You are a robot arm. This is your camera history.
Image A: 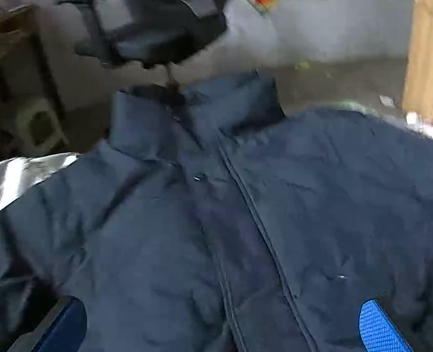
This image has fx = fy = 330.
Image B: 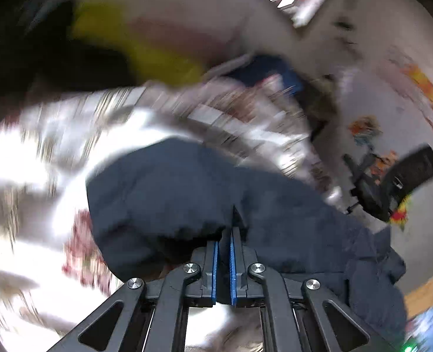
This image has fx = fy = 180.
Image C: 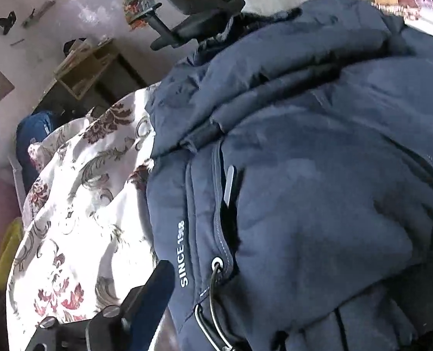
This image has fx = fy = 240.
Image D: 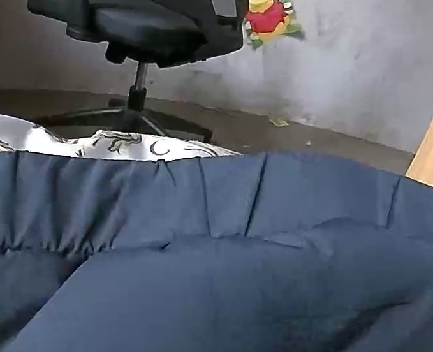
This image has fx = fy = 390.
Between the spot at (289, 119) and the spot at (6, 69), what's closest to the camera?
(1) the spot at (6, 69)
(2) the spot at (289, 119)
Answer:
1
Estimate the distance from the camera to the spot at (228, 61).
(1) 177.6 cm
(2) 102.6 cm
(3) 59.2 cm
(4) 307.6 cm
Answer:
1
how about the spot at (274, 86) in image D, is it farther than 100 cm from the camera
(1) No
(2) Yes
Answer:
2
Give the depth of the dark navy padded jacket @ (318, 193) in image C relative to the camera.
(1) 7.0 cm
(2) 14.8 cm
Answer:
2
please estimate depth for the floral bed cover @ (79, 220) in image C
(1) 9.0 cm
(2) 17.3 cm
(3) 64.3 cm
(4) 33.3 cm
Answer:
4
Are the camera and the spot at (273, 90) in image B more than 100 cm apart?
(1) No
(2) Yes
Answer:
1
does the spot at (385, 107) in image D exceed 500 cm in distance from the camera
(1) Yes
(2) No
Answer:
2
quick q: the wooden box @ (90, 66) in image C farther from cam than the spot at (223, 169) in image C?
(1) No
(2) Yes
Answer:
2
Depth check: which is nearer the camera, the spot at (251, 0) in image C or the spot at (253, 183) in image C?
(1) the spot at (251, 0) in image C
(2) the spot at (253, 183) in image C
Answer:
2
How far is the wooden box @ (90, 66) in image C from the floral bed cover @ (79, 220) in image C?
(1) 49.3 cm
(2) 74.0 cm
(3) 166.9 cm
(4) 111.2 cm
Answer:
4
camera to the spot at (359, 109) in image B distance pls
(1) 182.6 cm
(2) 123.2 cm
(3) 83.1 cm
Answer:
2
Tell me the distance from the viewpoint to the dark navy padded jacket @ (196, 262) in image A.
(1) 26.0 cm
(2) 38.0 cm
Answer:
1
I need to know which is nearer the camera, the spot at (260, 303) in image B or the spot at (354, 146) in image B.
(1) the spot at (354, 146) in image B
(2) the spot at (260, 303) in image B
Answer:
2
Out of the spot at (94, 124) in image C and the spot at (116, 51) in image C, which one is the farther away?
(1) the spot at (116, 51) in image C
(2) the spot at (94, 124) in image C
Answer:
1
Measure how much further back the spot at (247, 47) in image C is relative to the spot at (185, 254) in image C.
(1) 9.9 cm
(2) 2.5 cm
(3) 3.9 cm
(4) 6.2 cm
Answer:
1
